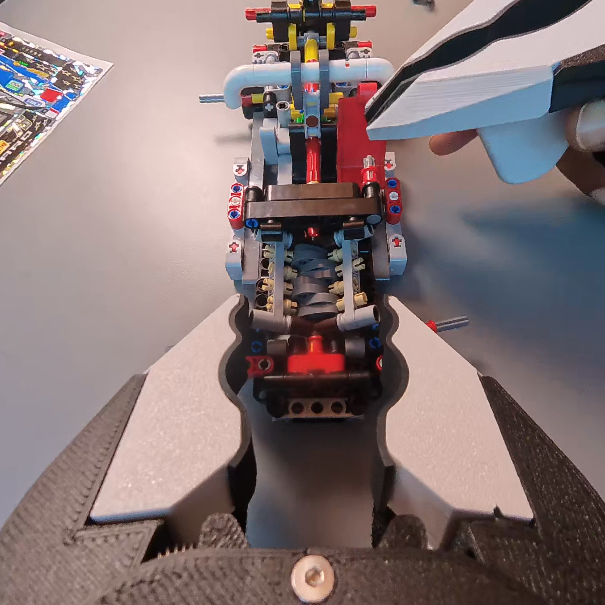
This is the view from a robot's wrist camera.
How far apart are the point at (348, 463) and the point at (154, 468) in real space, point to point? In centimetres, please. A rough figure will do. Answer: 10
For this image, is the camera closer to the point at (213, 131) or not, when compared with the point at (154, 468)? Reply YES or NO. Answer: NO.
Depth estimate for the point at (348, 463), please. In centimetres, please. A rough figure will do. Answer: 15
What's the camera depth reading for the point at (39, 77)? In centimetres, please. A rough figure will do. Answer: 27
What depth does the camera see the point at (391, 456) at? In centimetres, please. A rough figure will do. Answer: 7
What distance is the point at (44, 401) from the camera at? In centimetres, please. A rough figure will do. Answer: 17
What's the distance between the point at (44, 401) and the point at (213, 131)? In centimetres, please. A rough figure will do. Answer: 18
From this vantage point, how far off is the point at (133, 45)? In centimetres, please. A rough figure will do. Answer: 28
